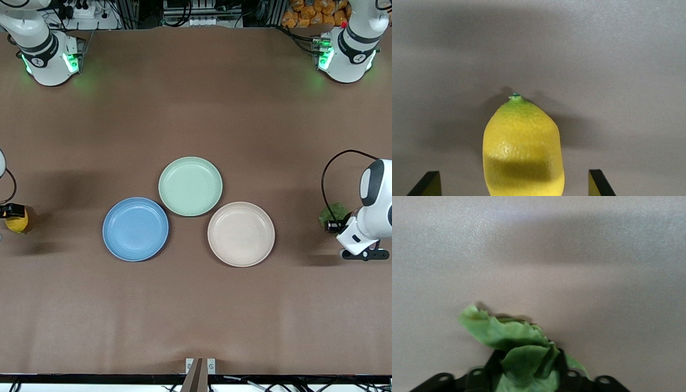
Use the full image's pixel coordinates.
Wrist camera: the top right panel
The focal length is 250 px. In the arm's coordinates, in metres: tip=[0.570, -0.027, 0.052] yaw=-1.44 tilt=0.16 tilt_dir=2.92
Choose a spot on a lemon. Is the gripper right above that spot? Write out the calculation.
Lemon: at (523, 162)
Where the gripper would land: (515, 173)
Error right in the picture ≈ 0.005 m
Error up in the picture ≈ 0.009 m
Picture right, in the arm's axes = (cos(yaw), sin(yaw)) = (cos(-1.44), sin(-1.44)) = (0.130, -0.991)
Picture up, in the arm's axes = (-sin(yaw), cos(yaw)) = (0.991, 0.130)
Move = error right × picture right + error up × picture up = 0.005 × (0.130, -0.991) + 0.009 × (0.991, 0.130) = (0.010, -0.004) m
New position = tip + move = (0.570, -0.027) + (0.010, -0.004) = (0.580, -0.031) m
Distance to move = √(0.010² + (-0.004)²) = 0.011 m
Lined up (within 0.02 m)? 0.011 < 0.02, so yes
